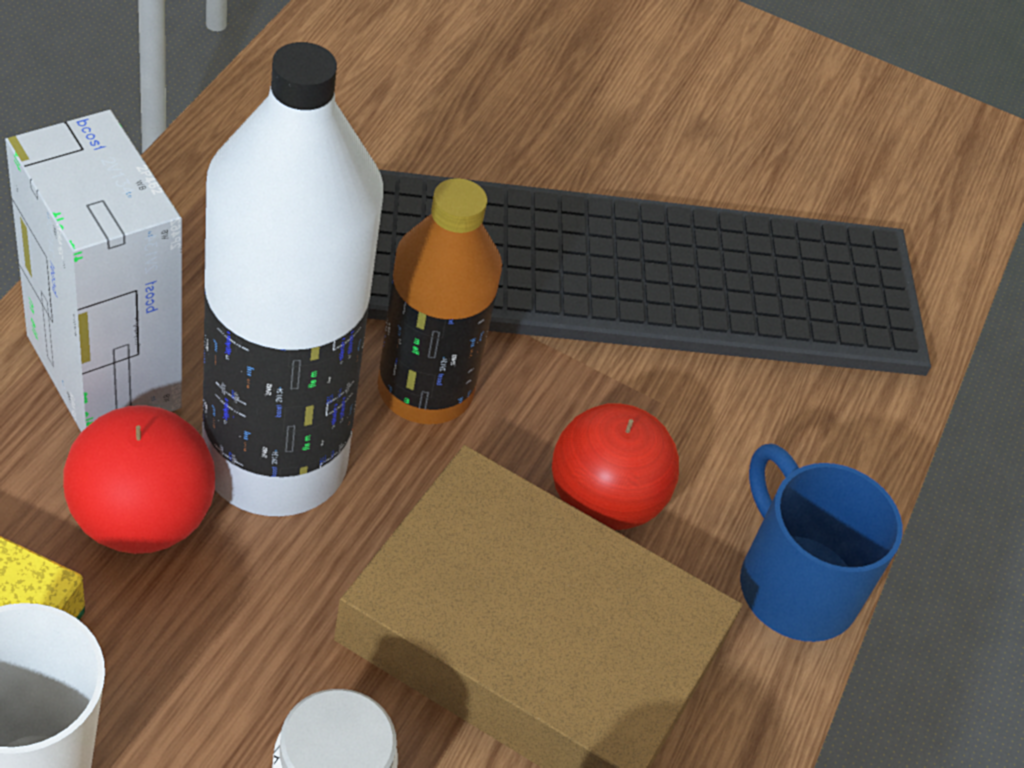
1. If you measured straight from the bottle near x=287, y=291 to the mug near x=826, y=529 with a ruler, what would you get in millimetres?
383
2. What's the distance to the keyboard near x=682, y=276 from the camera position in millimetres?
1137
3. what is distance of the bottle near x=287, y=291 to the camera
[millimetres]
831
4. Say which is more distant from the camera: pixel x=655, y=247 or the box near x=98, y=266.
pixel x=655, y=247
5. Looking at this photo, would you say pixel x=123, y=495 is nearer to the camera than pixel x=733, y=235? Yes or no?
Yes
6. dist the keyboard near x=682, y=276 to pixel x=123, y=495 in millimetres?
426
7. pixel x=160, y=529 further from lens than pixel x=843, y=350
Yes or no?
No
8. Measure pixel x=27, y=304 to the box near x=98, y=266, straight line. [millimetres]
142
